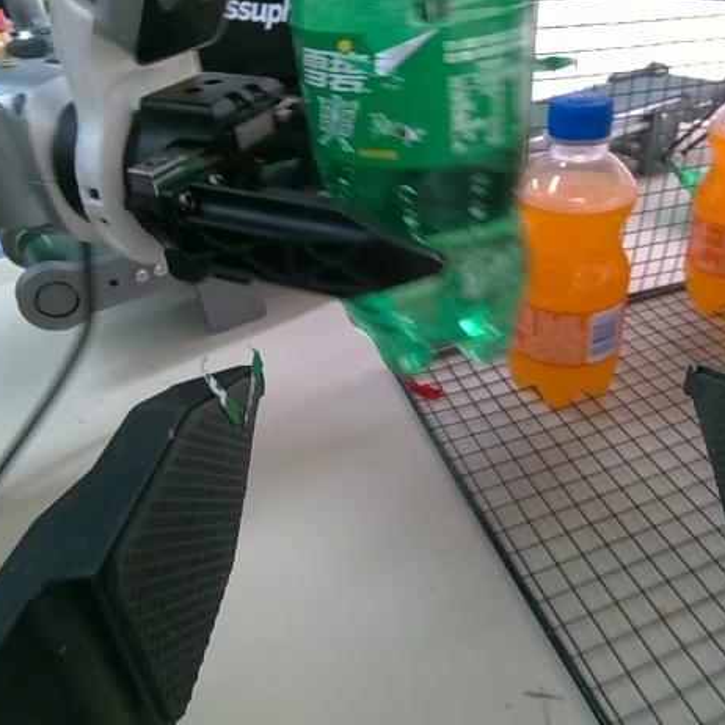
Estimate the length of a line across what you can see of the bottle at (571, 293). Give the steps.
Actual size ≈ 15.8 cm
Opposite edges: (565, 404), (584, 93)
Apparent size = √((584 - 565)² + (404 - 93)²) = 312 px
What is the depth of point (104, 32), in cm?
16.7
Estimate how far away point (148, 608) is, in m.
0.061
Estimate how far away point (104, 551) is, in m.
0.056
